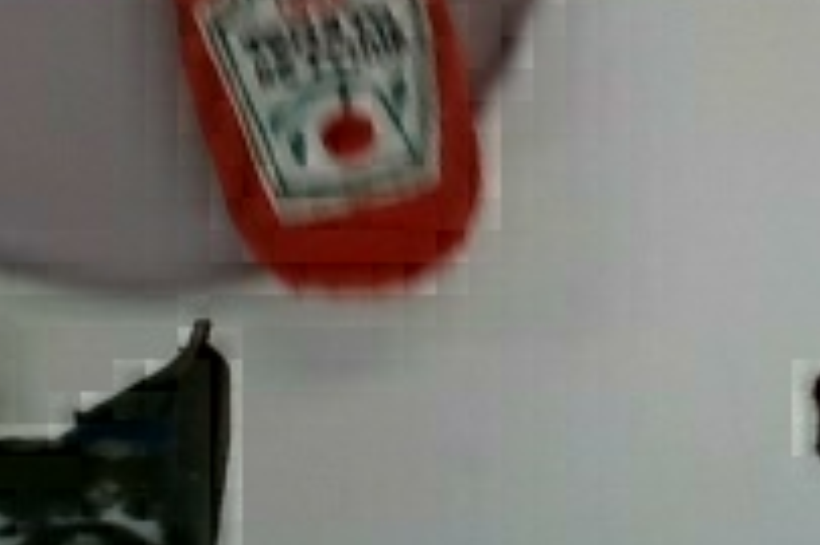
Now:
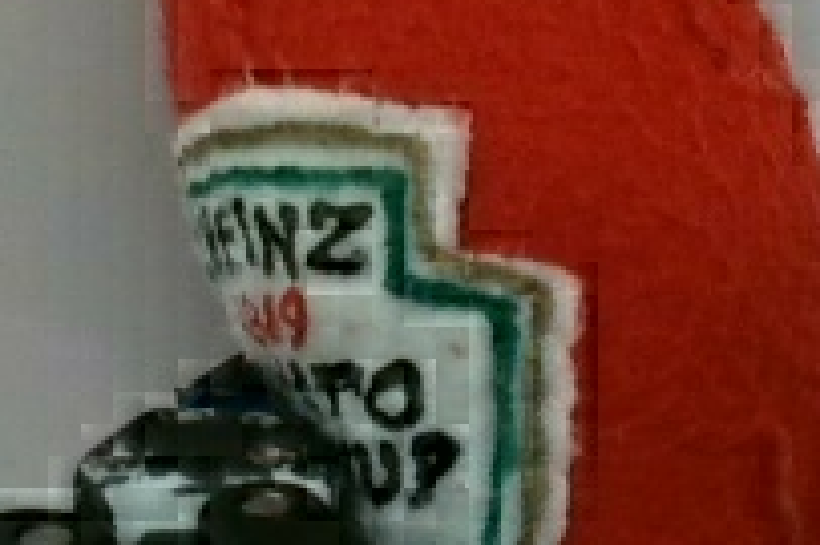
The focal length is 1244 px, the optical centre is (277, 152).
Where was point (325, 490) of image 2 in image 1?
on the gripper
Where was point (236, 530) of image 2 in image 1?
on the gripper
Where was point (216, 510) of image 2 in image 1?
on the gripper
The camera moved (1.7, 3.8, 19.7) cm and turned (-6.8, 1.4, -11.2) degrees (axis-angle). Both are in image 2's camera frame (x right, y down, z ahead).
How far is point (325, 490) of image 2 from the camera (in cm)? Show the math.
Same point in image 1: it moves with the camera, so can't triangulate
Depth ≈ 11.4 cm
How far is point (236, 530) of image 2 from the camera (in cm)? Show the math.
Same point in image 1: it moves with the camera, so can't triangulate
Depth ≈ 10.4 cm
